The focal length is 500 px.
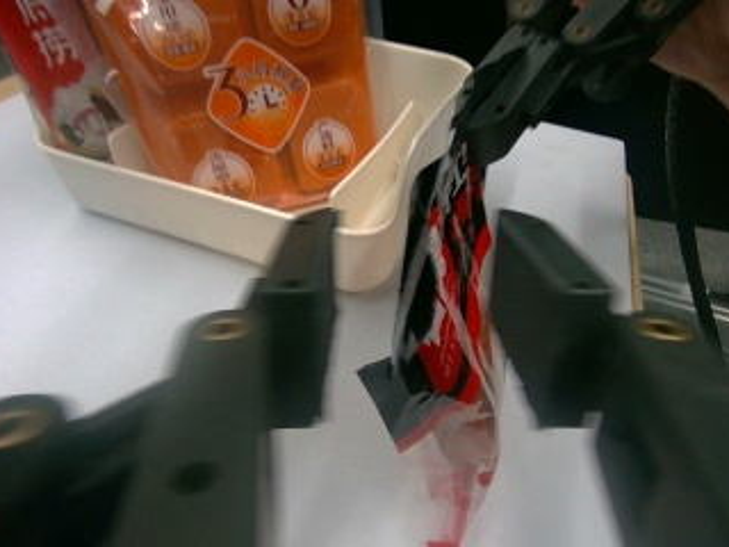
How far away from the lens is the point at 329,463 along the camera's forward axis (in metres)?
0.21

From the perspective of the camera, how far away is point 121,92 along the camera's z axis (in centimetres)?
28.8

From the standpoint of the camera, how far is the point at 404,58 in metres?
0.31

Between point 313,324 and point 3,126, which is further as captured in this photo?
point 3,126

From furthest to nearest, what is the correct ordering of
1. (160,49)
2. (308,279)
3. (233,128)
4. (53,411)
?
(233,128) > (160,49) > (308,279) > (53,411)

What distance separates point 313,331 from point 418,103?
269mm

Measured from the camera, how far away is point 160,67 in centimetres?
25.0

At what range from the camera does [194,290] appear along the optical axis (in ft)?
0.92

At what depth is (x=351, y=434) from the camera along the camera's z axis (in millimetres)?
220

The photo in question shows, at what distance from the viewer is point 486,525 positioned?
0.19 metres

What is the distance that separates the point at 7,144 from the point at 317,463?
1.141 ft

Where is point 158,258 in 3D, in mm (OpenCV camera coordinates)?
(-121, -9, 296)

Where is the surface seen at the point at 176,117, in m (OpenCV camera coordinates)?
(-0.099, -0.083, 0.265)

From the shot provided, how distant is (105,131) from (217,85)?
7.7cm

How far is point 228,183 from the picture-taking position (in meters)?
0.29

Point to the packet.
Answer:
[449, 343]

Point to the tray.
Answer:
[358, 229]

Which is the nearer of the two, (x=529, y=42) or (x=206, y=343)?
(x=206, y=343)

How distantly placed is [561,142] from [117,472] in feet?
1.42
